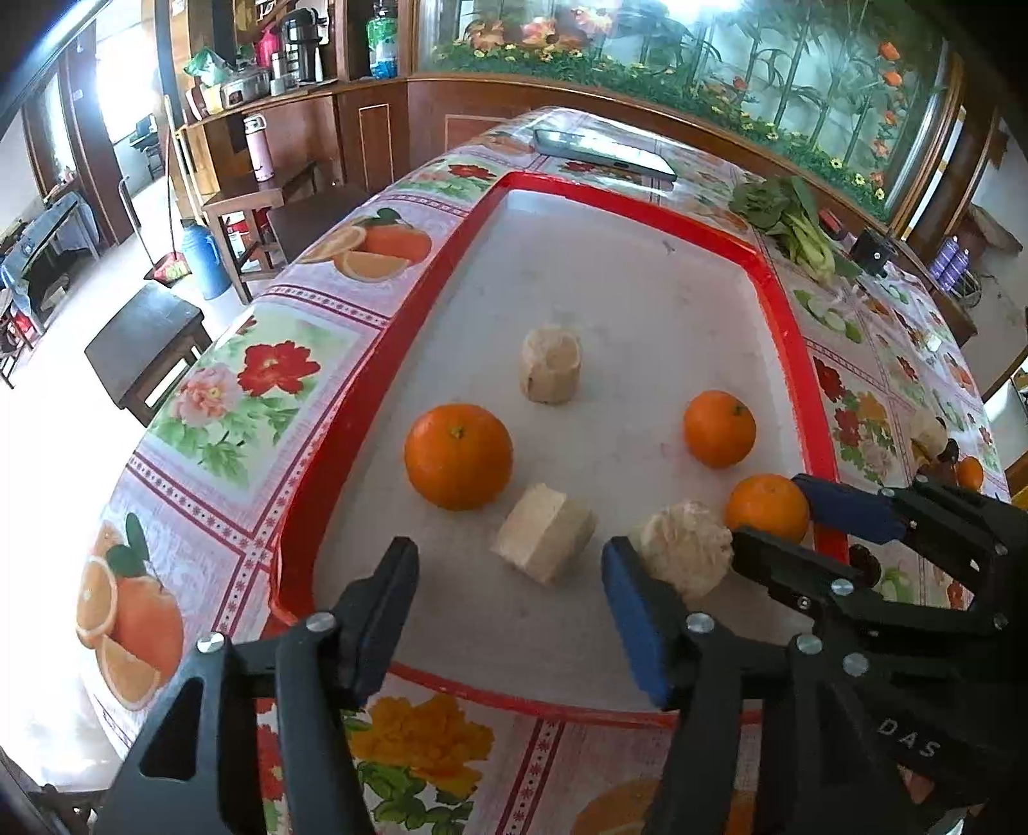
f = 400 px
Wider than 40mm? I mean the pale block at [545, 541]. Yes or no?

No

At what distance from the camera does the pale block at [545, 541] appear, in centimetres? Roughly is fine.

The range from the camera to the pale block at [545, 541] is 11cm.

